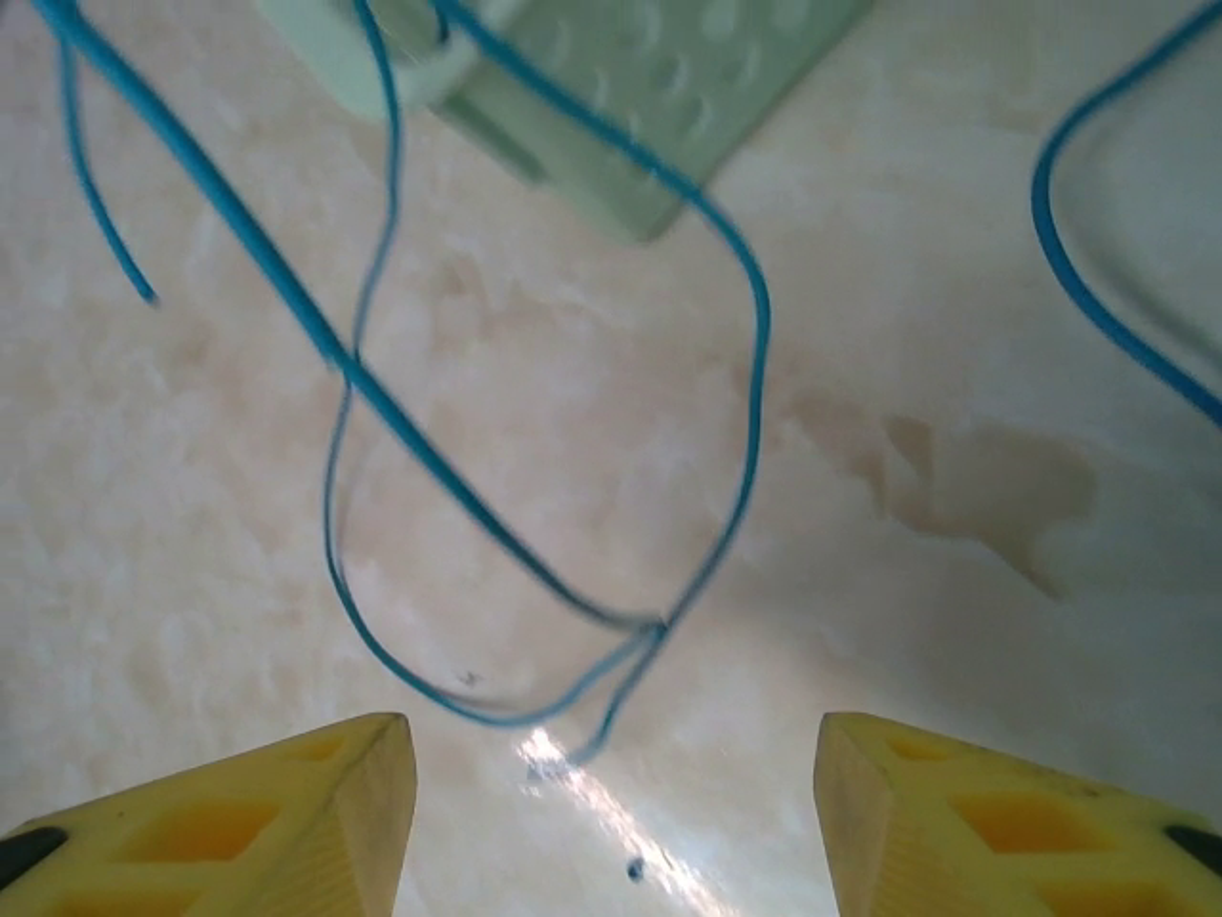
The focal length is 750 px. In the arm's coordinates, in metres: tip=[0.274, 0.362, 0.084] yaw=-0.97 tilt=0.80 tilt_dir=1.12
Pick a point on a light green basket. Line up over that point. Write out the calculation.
Light green basket: at (684, 71)
Going straight down, the gripper lands at: (774, 703)
Offset right in the picture: about 0.000 m
Offset up in the picture: about 0.124 m
Picture right, in the arm's axes = (cos(yaw), sin(yaw)) = (cos(-0.97), sin(-0.97)) = (0.565, -0.825)
Picture up, in the arm's axes = (-sin(yaw), cos(yaw)) = (0.825, 0.565)
Move = offset right * picture right + offset up * picture up = 0.000 * (0.565, -0.825) + 0.124 * (0.825, 0.565) = (0.102, 0.070) m
Goal = tip + move = (0.274, 0.362) + (0.102, 0.070) = (0.376, 0.432) m
Distance to move = sqrt(0.102^2 + 0.070^2) = 0.124 m
Lined up already (within 0.02 m)? 0.124 >= 0.02, so no
